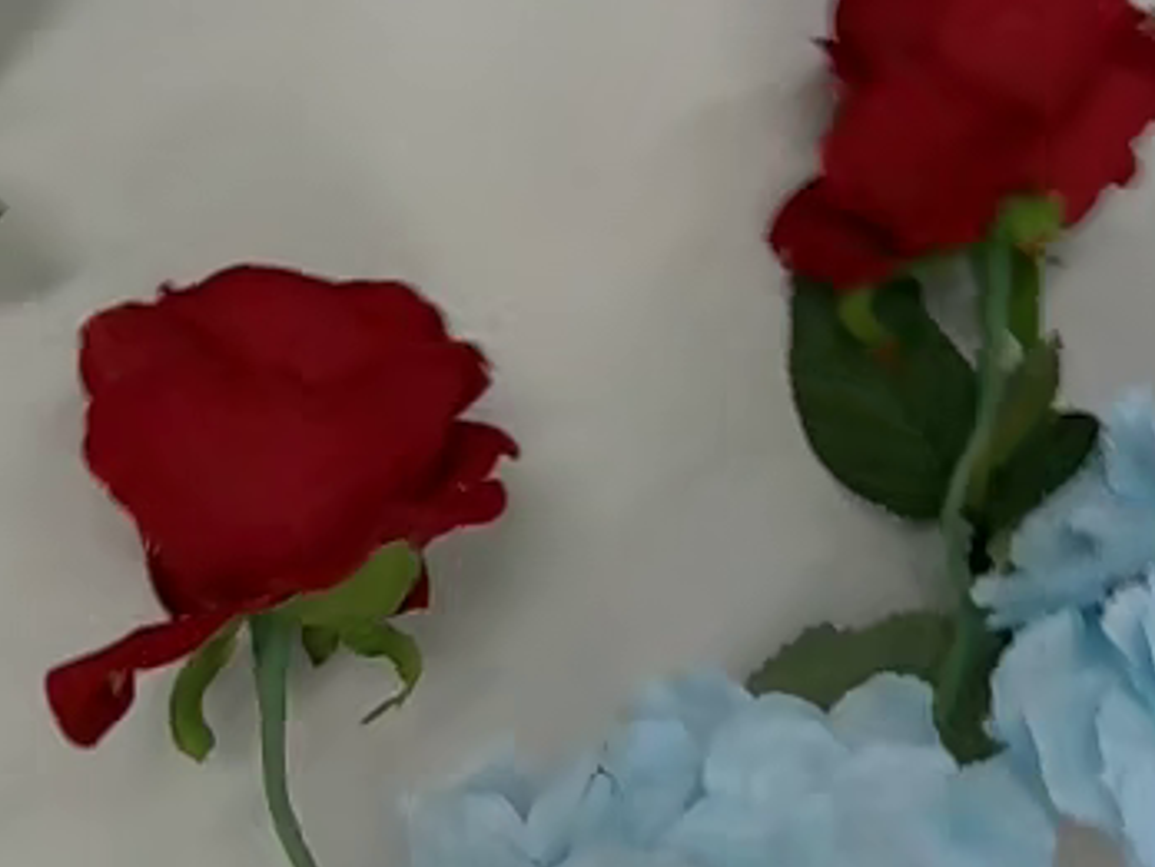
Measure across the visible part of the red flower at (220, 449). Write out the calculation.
Real size ≈ 5.8 cm
Edges: (138, 303), (299, 590)
Size in the image = √((299 - 138)² + (590 - 303)²) = 329 px
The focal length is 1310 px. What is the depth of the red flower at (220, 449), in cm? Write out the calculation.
Depth = focal length × real size / size in the image = 1310 × 5.8 / 329 = 23.1 cm
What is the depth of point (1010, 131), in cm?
25.3
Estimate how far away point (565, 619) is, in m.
0.309
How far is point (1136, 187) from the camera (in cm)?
33.5
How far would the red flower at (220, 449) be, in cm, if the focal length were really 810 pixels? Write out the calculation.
Depth = focal length × real size / size in the image = 810 × 5.8 / 329 = 14.3 cm
